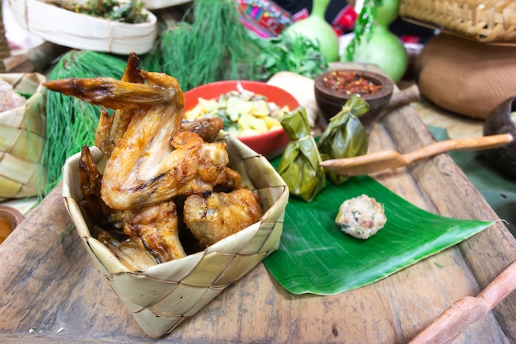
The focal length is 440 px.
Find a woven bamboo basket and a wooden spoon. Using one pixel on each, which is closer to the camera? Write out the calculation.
Woven bamboo basket: pixel (193, 270), depth: about 27.0 cm
Wooden spoon: pixel (411, 157), depth: about 43.2 cm
Depths: 27.0 < 43.2
Closer: woven bamboo basket
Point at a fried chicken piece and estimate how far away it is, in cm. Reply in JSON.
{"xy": [150, 142], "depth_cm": 29.7}
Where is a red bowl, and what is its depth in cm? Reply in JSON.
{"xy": [272, 94], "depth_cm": 50.2}
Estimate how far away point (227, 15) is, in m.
0.586
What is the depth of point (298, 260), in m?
0.345
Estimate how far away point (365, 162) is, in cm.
40.6
